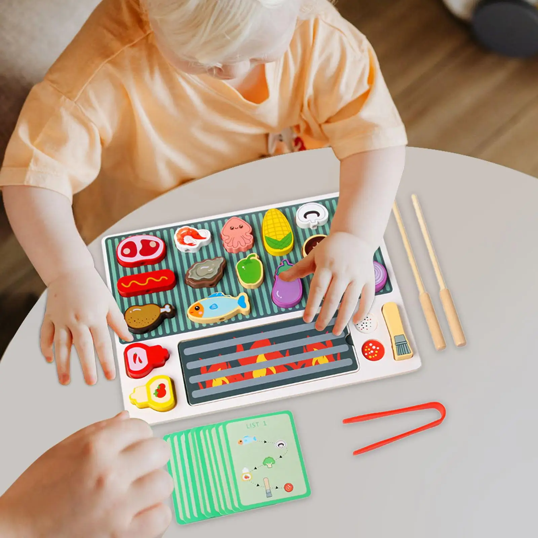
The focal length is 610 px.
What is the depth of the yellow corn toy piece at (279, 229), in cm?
72.9
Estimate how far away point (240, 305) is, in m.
0.67
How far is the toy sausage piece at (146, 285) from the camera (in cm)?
70.0
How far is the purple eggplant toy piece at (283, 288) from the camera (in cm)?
69.8
